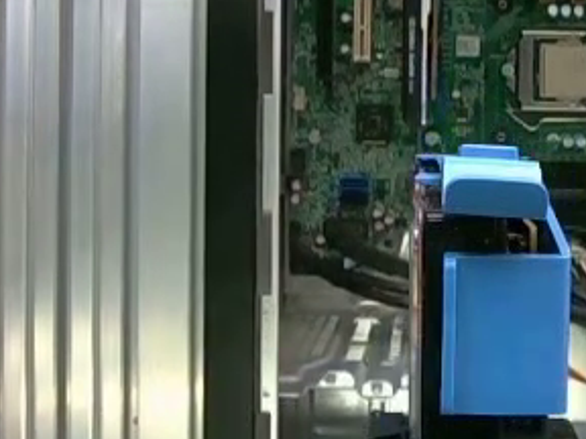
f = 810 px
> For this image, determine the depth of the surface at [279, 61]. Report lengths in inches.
12.1 in from the camera.
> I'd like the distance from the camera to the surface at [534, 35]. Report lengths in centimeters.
Its depth is about 42.6 cm.
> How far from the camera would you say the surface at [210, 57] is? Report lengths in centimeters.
About 30.2 cm.
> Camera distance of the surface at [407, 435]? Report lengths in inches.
The camera is 5.6 in from the surface at [407, 435].
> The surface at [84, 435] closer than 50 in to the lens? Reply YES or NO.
YES.
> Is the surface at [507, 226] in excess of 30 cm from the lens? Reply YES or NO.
NO.
